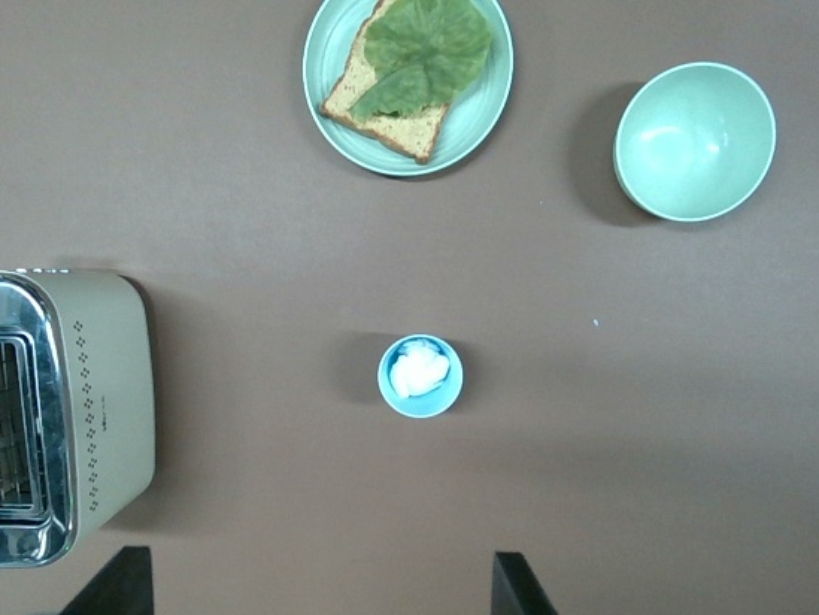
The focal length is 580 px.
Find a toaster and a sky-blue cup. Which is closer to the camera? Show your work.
Toaster: at (45, 344), depth ≈ 45.6 cm
Sky-blue cup: at (433, 403), depth ≈ 55.2 cm
Compare the depths: 45.6 < 55.2
Closer to the camera: toaster
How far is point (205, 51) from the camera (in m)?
0.578
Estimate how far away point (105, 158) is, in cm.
60.2
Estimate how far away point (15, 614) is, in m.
0.694
